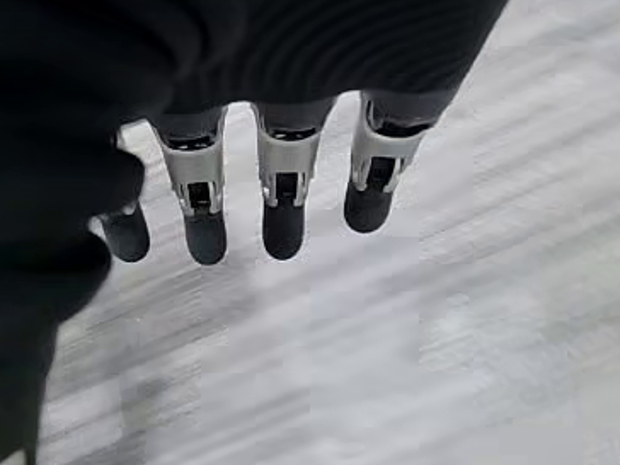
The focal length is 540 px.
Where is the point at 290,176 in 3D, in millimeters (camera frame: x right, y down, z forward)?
(-6, -16, 162)

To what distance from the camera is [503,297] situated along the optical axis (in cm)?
63.1

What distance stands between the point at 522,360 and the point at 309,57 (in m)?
0.597

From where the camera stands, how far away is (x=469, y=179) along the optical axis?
0.685 meters

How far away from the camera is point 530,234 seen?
2.155ft

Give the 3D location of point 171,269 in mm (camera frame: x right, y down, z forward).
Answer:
(-175, 46, 661)

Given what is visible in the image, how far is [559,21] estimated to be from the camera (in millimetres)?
759

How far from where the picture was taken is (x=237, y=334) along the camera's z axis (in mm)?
627

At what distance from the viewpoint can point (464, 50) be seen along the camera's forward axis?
84mm

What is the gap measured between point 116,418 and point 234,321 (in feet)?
0.606

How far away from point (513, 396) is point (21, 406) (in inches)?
23.94

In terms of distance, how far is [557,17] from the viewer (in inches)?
29.99

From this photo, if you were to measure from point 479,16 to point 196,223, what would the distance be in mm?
124

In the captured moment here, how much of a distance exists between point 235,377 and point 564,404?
0.349 metres

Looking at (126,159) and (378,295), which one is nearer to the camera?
(126,159)

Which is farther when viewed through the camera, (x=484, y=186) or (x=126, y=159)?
(x=484, y=186)

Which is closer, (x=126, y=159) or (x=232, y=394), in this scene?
(x=126, y=159)

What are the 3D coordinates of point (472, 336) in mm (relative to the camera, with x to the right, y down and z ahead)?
(176, 116, 615)

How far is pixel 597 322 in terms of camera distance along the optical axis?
0.617 meters

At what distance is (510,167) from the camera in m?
0.689
